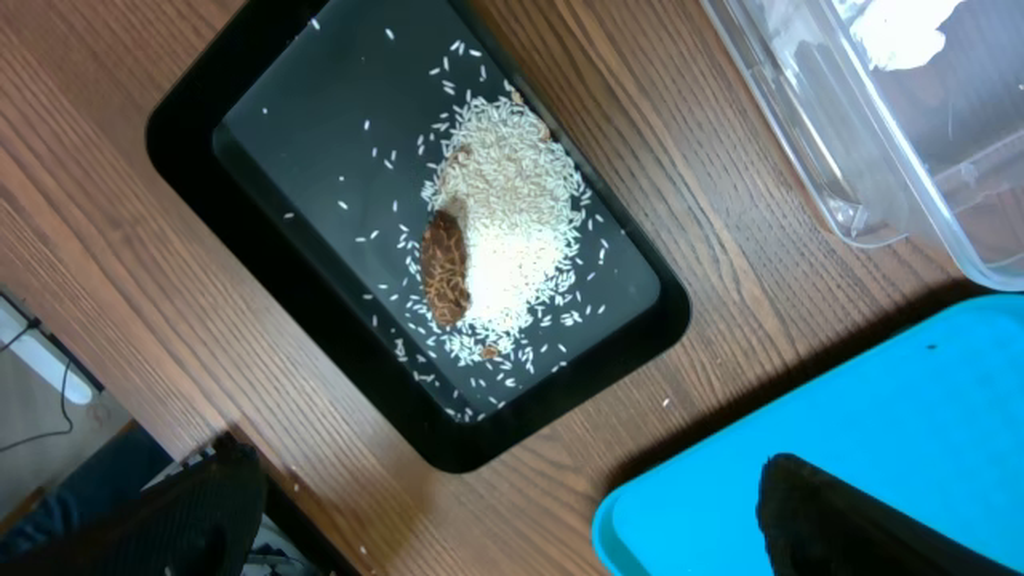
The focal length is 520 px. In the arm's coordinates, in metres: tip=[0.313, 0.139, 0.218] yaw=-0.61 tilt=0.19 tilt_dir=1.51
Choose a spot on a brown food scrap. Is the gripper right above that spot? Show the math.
Brown food scrap: pixel (442, 248)
Where the gripper would land: (549, 239)
Offset right in the image ≈ -0.059 m
Offset up in the image ≈ -0.003 m
Image right, in the arm's axes = (cos(yaw), sin(yaw)) = (cos(-0.61), sin(-0.61)) = (0.820, -0.573)
Image up, in the arm's axes = (-sin(yaw), cos(yaw)) = (0.573, 0.820)
Move = offset right × image right + offset up × image up = -0.059 × (0.820, -0.573) + (-0.003) × (0.573, 0.820) = (-0.050, 0.031) m
Goal = tip + move = (0.313, 0.139) + (-0.050, 0.031) = (0.263, 0.170) m
Distance to move = √((-0.050)² + 0.031²) = 0.059 m
Lined up (within 0.02 m)? 0.059 ≥ 0.02, so no
